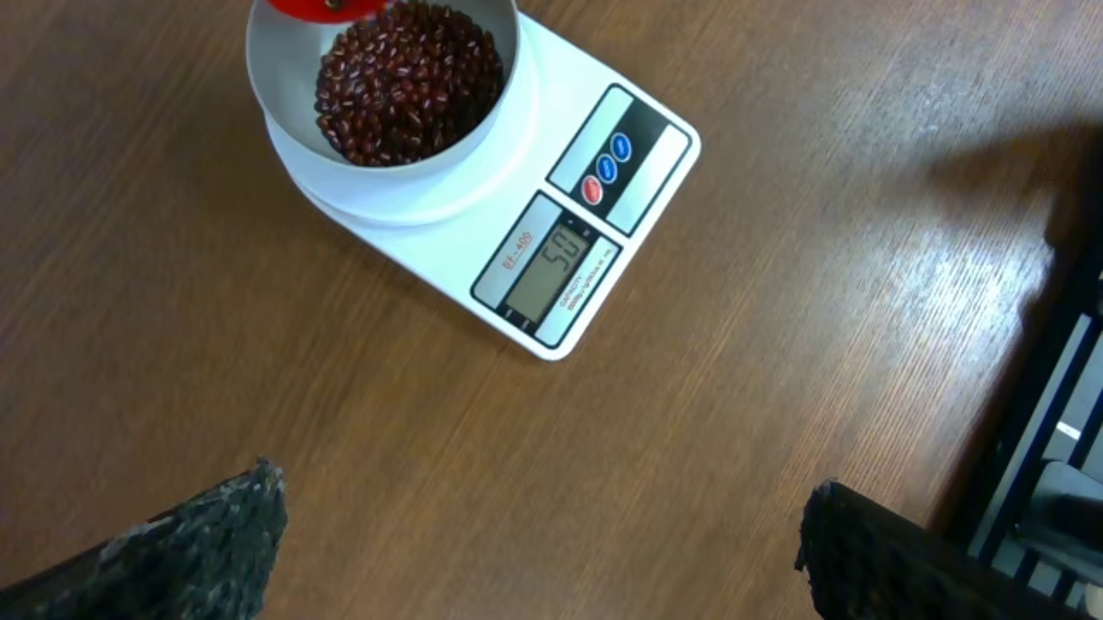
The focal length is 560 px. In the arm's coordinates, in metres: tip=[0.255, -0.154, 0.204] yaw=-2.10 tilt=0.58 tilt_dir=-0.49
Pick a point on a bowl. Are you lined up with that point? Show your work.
Bowl: pixel (288, 43)
Spot straight below the gripper: (561, 422)
Error right in the picture ~ -0.134 m
Error up in the picture ~ 0.186 m
Picture right, in the arm's axes = (cos(yaw), sin(yaw)) = (cos(-2.10), sin(-2.10)) = (-0.505, -0.863)
Picture up, in the arm's axes = (-sin(yaw), cos(yaw)) = (0.863, -0.505)
Move = error right * picture right + error up * picture up = -0.134 * (-0.505, -0.863) + 0.186 * (0.863, -0.505) = (0.228, 0.022) m
Target = tip + move = (0.255, -0.154) + (0.228, 0.022) = (0.483, -0.132) m
Distance to move = sqrt(0.228**2 + 0.022**2) = 0.229 m
Lined up (within 0.02 m)? 0.229 >= 0.02, so no
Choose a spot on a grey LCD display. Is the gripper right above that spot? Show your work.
Grey LCD display: pixel (560, 252)
Spot straight below the gripper: (561, 422)
Error right in the picture ~ 0.000 m
Error up in the picture ~ 0.091 m
Picture right, in the arm's axes = (cos(yaw), sin(yaw)) = (cos(-2.10), sin(-2.10)) = (-0.505, -0.863)
Picture up, in the arm's axes = (-sin(yaw), cos(yaw)) = (0.863, -0.505)
Move = error right * picture right + error up * picture up = 0.000 * (-0.505, -0.863) + 0.091 * (0.863, -0.505) = (0.079, -0.046) m
Target = tip + move = (0.255, -0.154) + (0.079, -0.046) = (0.334, -0.200) m
Distance to move = sqrt(0.079**2 + (-0.046)**2) = 0.091 m
Lined up (within 0.02 m)? 0.091 >= 0.02, so no
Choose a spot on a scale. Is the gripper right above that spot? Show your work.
Scale: pixel (519, 229)
Spot straight below the gripper: (561, 422)
Error right in the picture ~ -0.023 m
Error up in the picture ~ 0.102 m
Picture right, in the arm's axes = (cos(yaw), sin(yaw)) = (cos(-2.10), sin(-2.10)) = (-0.505, -0.863)
Picture up, in the arm's axes = (-sin(yaw), cos(yaw)) = (0.863, -0.505)
Move = error right * picture right + error up * picture up = -0.023 * (-0.505, -0.863) + 0.102 * (0.863, -0.505) = (0.100, -0.032) m
Target = tip + move = (0.255, -0.154) + (0.100, -0.032) = (0.355, -0.186) m
Distance to move = sqrt(0.100**2 + (-0.032)**2) = 0.105 m
Lined up (within 0.02 m)? 0.105 >= 0.02, so no
